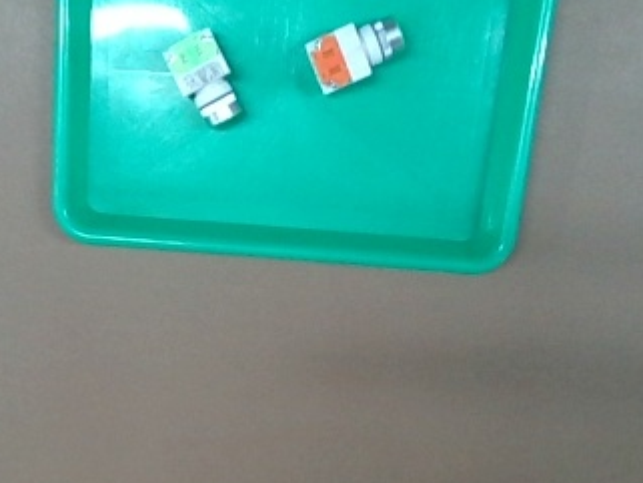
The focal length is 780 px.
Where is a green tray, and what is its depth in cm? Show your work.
Pixel: (391, 171)
Edge pixels: (59, 57), (539, 84)
Size in the image = sqrt((539 - 59)**2 + (84 - 57)**2) = 481 px
Real size ~ 33.3 cm
Depth = focal length * real size / size in the image = 780 * 33.3 / 481 = 54.0 cm
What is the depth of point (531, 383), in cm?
60.9
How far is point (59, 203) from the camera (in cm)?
57.2
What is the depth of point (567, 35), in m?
0.541
